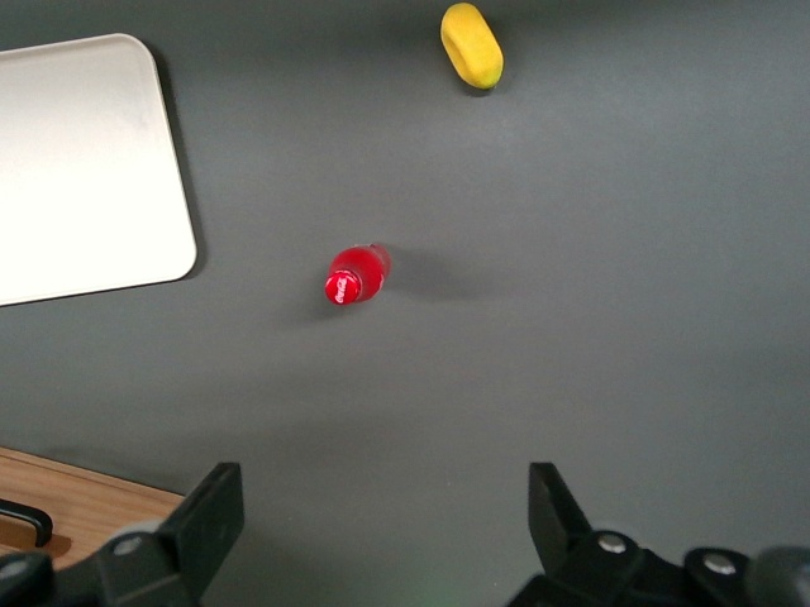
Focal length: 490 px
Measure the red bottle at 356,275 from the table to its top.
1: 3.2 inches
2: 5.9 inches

2

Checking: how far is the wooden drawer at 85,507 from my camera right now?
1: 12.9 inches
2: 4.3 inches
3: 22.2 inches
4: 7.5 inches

3

